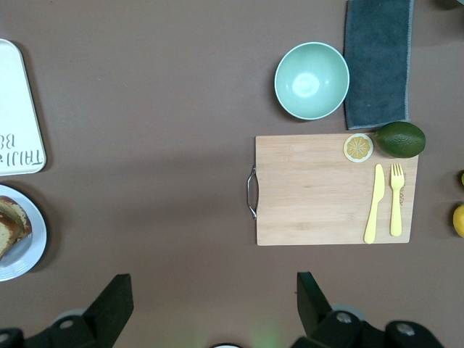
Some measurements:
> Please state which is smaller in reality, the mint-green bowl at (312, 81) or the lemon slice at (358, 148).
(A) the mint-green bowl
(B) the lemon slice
B
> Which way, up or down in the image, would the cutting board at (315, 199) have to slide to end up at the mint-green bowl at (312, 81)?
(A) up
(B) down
A
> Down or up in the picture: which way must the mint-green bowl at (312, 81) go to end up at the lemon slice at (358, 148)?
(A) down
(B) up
A
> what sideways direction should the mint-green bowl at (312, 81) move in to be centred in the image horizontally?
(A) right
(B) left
B
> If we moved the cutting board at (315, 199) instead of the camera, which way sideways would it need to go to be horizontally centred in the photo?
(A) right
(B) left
B
